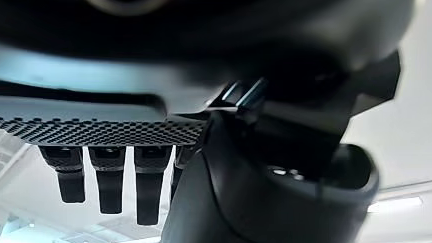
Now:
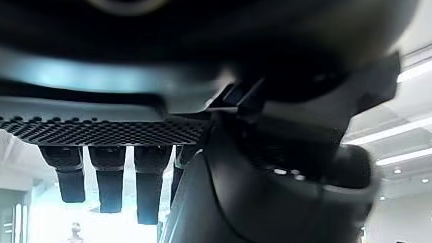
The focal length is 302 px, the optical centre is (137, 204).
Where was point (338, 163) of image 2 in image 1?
on the gripper
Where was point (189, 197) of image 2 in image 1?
on the gripper
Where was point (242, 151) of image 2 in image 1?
on the gripper
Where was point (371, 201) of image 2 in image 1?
on the gripper
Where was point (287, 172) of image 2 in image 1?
on the gripper
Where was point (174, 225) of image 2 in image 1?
on the gripper
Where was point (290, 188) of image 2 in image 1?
on the gripper
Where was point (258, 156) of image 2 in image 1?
on the gripper
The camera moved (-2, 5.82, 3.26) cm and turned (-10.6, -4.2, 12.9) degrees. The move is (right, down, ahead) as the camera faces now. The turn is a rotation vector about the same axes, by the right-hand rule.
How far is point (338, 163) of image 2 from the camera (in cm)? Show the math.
Same point in image 1: it moves with the camera, so can't triangulate
Estimated depth ≈ 5.8 cm
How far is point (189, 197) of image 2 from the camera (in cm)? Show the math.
Same point in image 1: it moves with the camera, so can't triangulate
Estimated depth ≈ 6.6 cm
